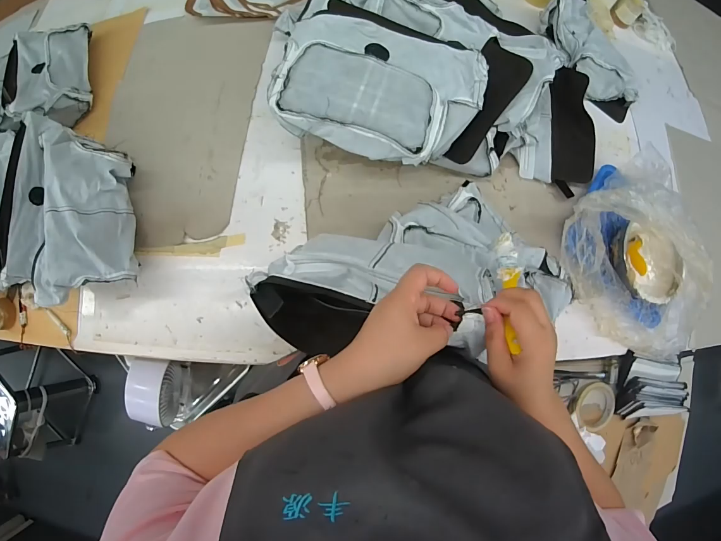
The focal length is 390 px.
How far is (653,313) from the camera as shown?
0.595 meters

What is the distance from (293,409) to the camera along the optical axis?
0.292 m

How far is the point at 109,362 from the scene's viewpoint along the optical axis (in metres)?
1.300

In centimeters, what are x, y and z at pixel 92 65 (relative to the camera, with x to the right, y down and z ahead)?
(-65.6, -50.5, 68.3)

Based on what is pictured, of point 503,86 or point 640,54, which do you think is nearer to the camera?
point 503,86

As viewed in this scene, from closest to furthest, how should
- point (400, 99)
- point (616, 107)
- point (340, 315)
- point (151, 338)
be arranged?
point (340, 315) < point (400, 99) < point (151, 338) < point (616, 107)

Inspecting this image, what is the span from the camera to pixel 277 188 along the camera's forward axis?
2.089 feet

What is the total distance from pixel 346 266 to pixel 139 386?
0.498 m

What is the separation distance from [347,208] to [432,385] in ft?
1.271

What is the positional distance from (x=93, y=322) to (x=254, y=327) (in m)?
0.317

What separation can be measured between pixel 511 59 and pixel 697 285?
508mm

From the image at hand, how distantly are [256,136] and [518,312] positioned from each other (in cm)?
53.6

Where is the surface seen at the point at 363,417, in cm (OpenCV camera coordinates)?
(0.2, 10.1, 25.5)

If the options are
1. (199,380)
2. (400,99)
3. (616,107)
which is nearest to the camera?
(400,99)

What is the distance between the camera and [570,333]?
0.618m

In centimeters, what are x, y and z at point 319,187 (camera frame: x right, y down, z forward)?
(-6.9, -13.7, 63.3)

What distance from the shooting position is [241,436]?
28.2 centimetres

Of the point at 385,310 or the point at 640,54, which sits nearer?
the point at 385,310

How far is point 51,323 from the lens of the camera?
0.564 metres

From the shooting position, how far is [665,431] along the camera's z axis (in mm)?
610

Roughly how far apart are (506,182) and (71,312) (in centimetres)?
83.5

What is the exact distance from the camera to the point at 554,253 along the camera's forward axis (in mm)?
595

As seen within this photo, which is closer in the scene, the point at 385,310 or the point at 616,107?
the point at 385,310
